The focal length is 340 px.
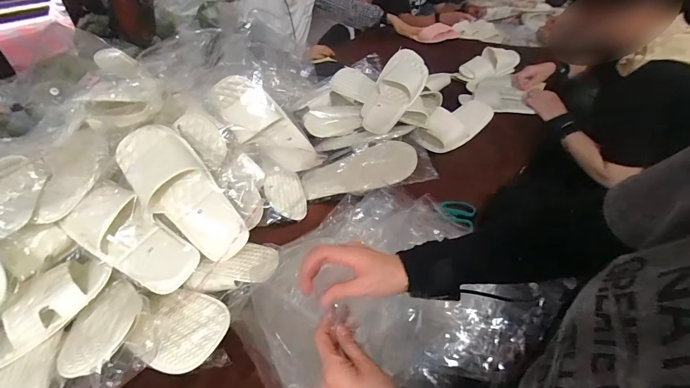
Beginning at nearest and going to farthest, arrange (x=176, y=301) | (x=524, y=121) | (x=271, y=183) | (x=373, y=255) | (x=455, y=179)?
(x=373, y=255) → (x=176, y=301) → (x=271, y=183) → (x=455, y=179) → (x=524, y=121)

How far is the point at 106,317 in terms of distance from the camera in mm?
468

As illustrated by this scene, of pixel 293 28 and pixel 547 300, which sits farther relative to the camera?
pixel 293 28

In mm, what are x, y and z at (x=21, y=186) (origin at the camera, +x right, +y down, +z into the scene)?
(-504, -12, 529)

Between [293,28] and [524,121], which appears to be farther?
[293,28]

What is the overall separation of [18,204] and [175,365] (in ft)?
1.140

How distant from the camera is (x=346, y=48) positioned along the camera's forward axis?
1.727 meters

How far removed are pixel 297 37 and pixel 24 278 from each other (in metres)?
1.365

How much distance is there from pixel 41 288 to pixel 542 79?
1368 mm

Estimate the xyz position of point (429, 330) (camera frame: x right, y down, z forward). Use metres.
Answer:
(0.124, 0.201, 0.500)

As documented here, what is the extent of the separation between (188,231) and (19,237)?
0.807ft

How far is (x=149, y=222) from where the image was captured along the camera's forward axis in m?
0.581

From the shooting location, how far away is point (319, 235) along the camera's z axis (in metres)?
0.617

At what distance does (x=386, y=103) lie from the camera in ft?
2.763

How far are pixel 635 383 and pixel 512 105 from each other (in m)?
0.965

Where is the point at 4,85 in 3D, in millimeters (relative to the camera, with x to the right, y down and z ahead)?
(-1924, -614, 1919)

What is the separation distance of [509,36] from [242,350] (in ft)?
6.476

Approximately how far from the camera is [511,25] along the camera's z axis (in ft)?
6.492

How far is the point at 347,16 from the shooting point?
1569 millimetres

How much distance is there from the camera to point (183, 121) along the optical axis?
1.991ft

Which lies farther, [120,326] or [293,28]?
[293,28]

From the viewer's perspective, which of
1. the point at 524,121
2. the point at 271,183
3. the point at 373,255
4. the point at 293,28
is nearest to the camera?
the point at 373,255

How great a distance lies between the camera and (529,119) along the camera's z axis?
100.6 cm
